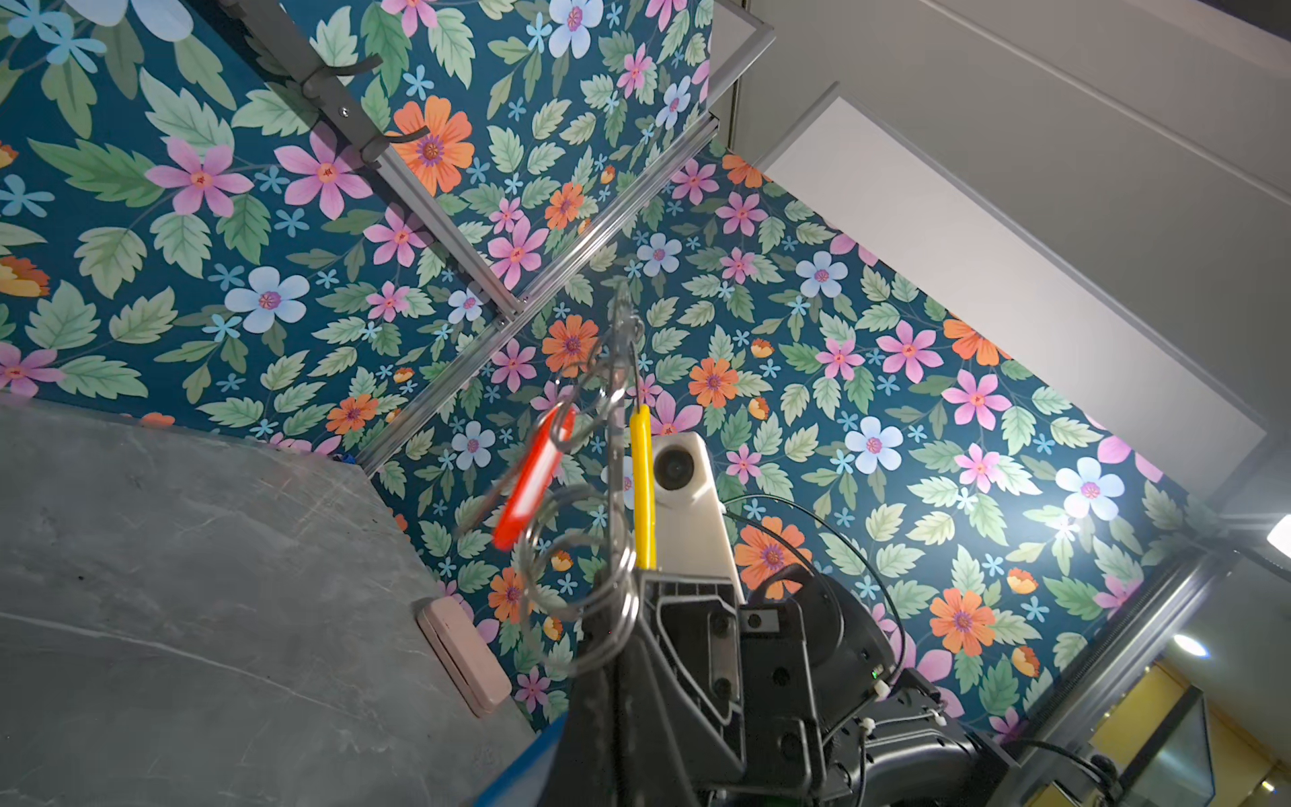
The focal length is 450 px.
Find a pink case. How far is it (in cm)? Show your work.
Location: (459, 645)
Edges: (432, 602), (497, 707)
Size in pixels = sqrt((497 - 432)**2 + (707 - 602)**2) = 123 px
Physical size ~ 16.2 cm
Distance from the camera = focal length * physical size / size in pixels = 450 * 16.2 / 123 = 59.3 cm
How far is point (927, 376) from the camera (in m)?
0.756
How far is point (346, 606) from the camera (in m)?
0.557
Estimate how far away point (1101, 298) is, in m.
0.838
